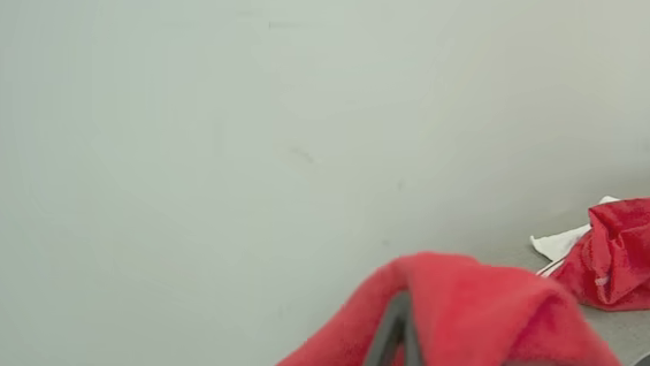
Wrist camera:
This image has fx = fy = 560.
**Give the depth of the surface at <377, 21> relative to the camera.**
31.8 inches.

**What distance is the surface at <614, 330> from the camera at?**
18.9 inches.

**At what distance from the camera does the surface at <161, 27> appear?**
26.5 inches.

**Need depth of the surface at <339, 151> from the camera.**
32.6 inches.

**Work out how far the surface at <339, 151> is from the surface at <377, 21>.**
7.3 inches.

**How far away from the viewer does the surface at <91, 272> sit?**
27.3 inches.

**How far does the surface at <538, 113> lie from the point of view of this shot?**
40.4 inches.

